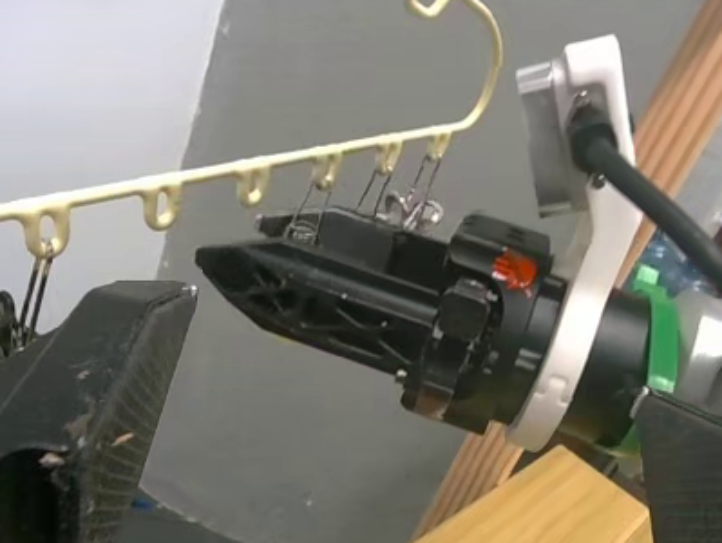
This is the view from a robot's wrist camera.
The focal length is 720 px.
How much farther off is point 391,348 than point 655,484 (centimetres)? -> 9.8 cm
Of point 684,438 and point 543,417, which lies nearer to the camera? -> Point 684,438
Assess if point 134,462 is at a larger distance from the camera than point 409,323. -> Nope
What's the z-distance of point 384,290 from the camera (centimetres)? -> 19.9 cm
